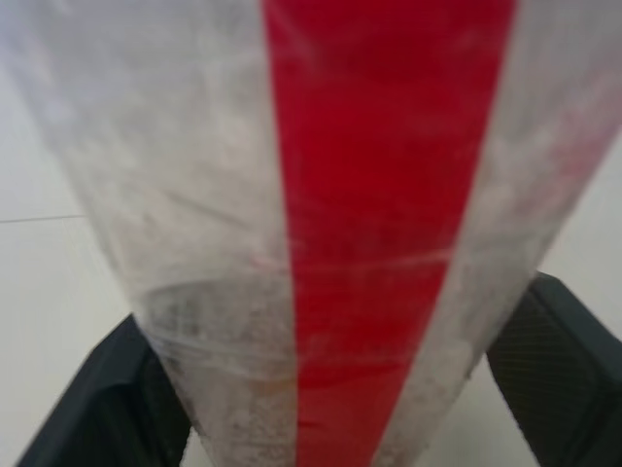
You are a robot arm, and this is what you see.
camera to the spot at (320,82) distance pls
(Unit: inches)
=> I'd estimate 2.7 inches.
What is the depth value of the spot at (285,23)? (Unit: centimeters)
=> The spot at (285,23) sits about 7.2 centimeters away.
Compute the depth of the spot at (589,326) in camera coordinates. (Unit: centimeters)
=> 6.4 centimeters from the camera.
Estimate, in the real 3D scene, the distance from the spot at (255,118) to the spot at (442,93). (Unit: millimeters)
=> Roughly 37 millimeters.
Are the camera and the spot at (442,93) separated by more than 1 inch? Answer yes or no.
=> yes
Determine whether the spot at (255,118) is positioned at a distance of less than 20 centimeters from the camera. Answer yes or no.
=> yes
